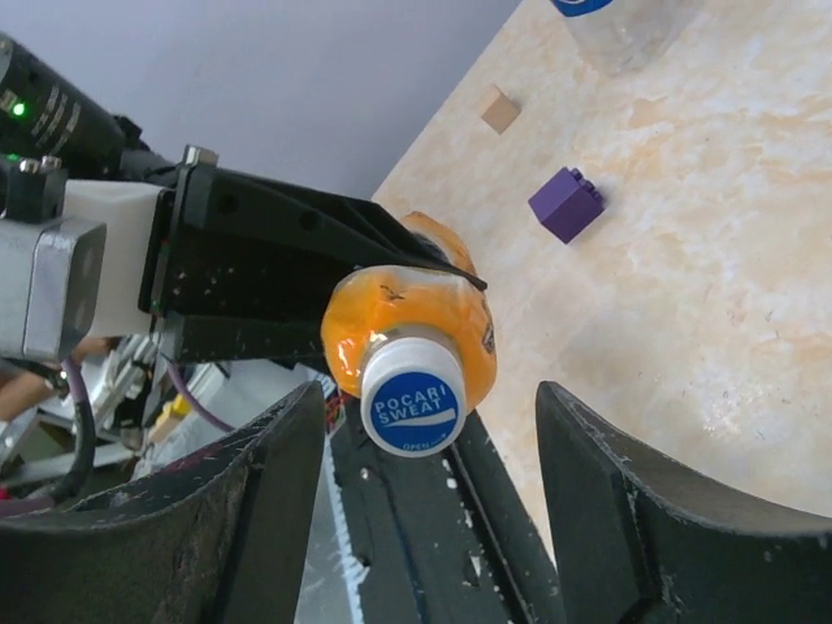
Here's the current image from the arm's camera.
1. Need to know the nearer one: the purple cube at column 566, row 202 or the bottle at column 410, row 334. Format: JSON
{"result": "bottle"}
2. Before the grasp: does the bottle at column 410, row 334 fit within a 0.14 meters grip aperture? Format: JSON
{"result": true}
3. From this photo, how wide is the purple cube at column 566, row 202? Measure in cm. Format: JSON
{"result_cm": 4.4}
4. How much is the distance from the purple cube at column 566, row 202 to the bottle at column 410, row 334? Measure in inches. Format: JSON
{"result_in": 10.2}
